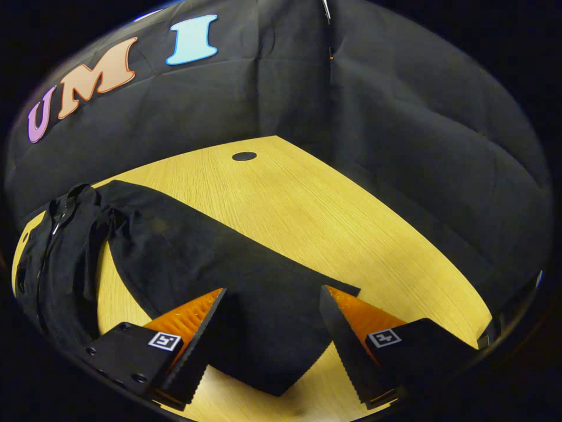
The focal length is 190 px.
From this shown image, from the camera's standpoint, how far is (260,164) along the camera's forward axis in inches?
13.48

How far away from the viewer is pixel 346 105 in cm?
56.6

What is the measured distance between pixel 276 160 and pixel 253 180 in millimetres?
88

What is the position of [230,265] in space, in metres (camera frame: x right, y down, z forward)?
(-0.047, 0.056, 0.168)

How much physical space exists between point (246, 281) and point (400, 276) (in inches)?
5.89

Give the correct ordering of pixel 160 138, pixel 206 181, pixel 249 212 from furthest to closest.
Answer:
pixel 160 138 > pixel 206 181 > pixel 249 212

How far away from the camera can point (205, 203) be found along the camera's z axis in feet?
0.83

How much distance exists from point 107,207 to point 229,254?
0.27 m

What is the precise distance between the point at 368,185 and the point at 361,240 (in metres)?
0.55

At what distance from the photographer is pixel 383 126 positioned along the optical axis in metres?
0.51

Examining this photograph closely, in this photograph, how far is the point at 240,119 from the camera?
517 mm

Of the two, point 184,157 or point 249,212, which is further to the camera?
point 184,157

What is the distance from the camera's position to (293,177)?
30.0 centimetres

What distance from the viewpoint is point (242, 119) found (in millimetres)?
521

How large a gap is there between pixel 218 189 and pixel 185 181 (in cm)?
7.9

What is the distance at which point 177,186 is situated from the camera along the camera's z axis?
295 millimetres

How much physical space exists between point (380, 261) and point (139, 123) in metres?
0.69

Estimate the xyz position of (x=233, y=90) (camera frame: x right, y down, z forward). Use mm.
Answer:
(-129, -409, 455)

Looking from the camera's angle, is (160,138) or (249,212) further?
(160,138)

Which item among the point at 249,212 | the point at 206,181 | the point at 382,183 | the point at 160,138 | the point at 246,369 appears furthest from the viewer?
the point at 382,183

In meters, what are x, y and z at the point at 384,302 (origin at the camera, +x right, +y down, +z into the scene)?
(0.094, 0.087, 0.134)

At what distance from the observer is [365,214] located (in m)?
0.23

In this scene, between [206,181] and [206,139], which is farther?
[206,139]
